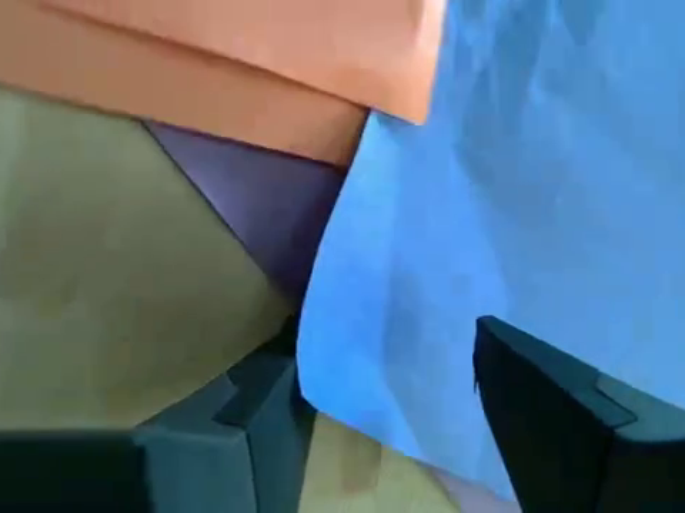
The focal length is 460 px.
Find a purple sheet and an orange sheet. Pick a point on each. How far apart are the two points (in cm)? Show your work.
Purple sheet: at (270, 191), depth ≈ 9.1 cm
Orange sheet: at (4, 42), depth ≈ 7.2 cm
Gap in the image plane ≈ 4.4 cm
Depth gap = 9.1 − 7.2 = 1.9 cm
Distance = √(gap in the image plane² + depth gap²) = √(4.4² + 1.9²) = 4.8 cm
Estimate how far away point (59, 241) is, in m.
0.08
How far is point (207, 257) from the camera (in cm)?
8.7
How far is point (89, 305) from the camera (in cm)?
7.9
